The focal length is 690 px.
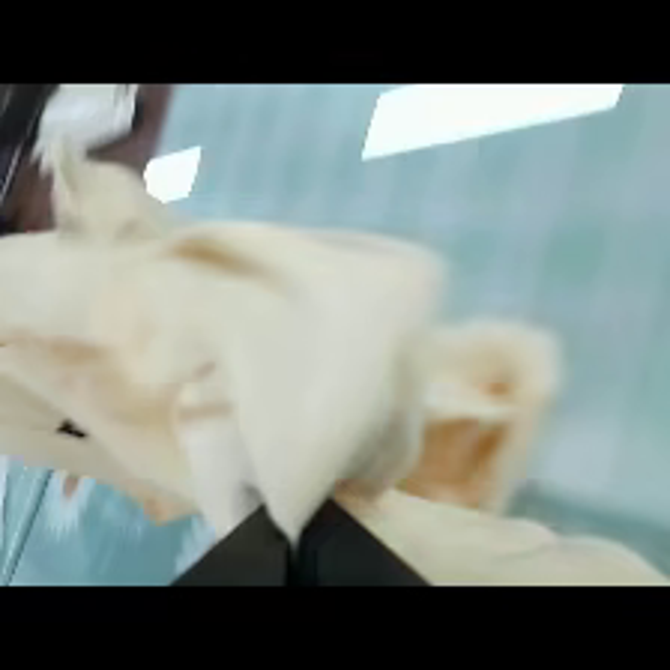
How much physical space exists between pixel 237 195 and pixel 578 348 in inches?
16.89

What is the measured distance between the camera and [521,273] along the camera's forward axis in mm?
449

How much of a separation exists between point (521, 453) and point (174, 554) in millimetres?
358

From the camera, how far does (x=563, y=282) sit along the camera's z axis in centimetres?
42.6

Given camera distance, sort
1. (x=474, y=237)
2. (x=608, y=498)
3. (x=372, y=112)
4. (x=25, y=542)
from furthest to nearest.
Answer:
(x=25, y=542) > (x=372, y=112) > (x=474, y=237) > (x=608, y=498)

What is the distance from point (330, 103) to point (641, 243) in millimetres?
356

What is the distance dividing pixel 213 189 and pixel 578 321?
1.545 feet

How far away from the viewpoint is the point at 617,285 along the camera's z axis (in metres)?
0.40

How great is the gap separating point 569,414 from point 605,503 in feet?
0.18

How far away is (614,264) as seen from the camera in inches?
15.91

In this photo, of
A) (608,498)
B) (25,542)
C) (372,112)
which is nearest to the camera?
(608,498)

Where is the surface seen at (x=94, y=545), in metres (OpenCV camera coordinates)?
(-0.213, 0.188, 0.747)

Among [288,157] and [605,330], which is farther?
[288,157]

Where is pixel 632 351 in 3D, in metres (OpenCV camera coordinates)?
(0.193, -0.012, 0.388)

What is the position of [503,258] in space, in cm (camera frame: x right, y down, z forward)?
(14.4, -7.7, 46.1)

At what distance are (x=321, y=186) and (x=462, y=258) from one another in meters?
0.19

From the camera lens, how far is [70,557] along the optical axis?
0.77 metres

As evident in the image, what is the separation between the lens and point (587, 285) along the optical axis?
41.4 cm

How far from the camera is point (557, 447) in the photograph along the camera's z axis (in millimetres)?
408

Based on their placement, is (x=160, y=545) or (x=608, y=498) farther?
(x=160, y=545)

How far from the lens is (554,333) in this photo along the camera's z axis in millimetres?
425

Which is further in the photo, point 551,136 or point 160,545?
point 160,545

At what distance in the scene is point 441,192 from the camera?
1.680ft
